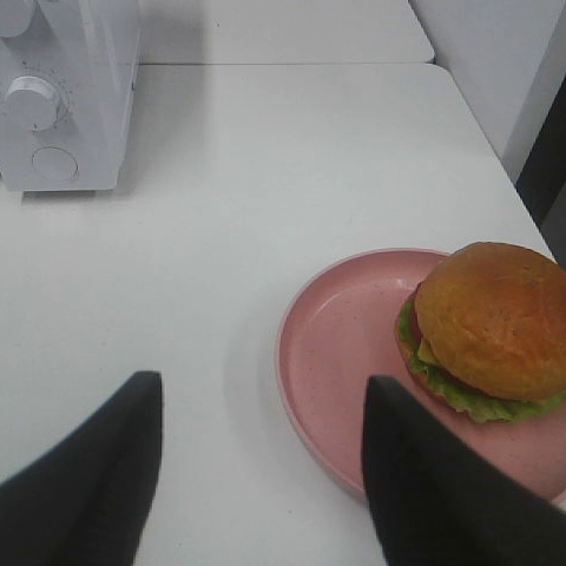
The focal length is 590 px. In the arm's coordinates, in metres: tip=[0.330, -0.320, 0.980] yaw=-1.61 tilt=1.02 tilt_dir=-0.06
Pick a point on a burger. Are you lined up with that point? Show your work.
Burger: pixel (498, 324)
Where the gripper would land, going straight down: below the image
Offset right in the image: about 0.141 m
Offset up in the image: about 0.128 m
Image right, in the arm's axes = (cos(yaw), sin(yaw)) = (cos(-1.61), sin(-1.61)) = (-0.039, -0.999)
Image up, in the arm's axes = (-sin(yaw), cos(yaw)) = (0.999, -0.039)
Move = offset right * image right + offset up * image up = 0.141 * (-0.039, -0.999) + 0.128 * (0.999, -0.039) = (0.122, -0.146) m
New position = tip + move = (0.330, -0.320) + (0.122, -0.146) = (0.452, -0.466) m
Length of the move = sqrt(0.122^2 + (-0.146)^2) = 0.190 m
Lined up (within 0.02 m)? 0.190 >= 0.02, so no
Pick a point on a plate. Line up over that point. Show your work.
Plate: pixel (339, 354)
Where the gripper would land, going straight down: below the image
Offset right in the image: about 0.066 m
Offset up in the image: about 0.152 m
Image right, in the arm's axes = (cos(yaw), sin(yaw)) = (cos(-1.61), sin(-1.61)) = (-0.039, -0.999)
Image up, in the arm's axes = (-sin(yaw), cos(yaw)) = (0.999, -0.039)
Move = offset right * image right + offset up * image up = 0.066 * (-0.039, -0.999) + 0.152 * (0.999, -0.039) = (0.149, -0.072) m
New position = tip + move = (0.330, -0.320) + (0.149, -0.072) = (0.479, -0.392) m
Length of the move = sqrt(0.149^2 + (-0.072)^2) = 0.165 m
Lined up before the move (within 0.02 m)? 0.165 >= 0.02, so no
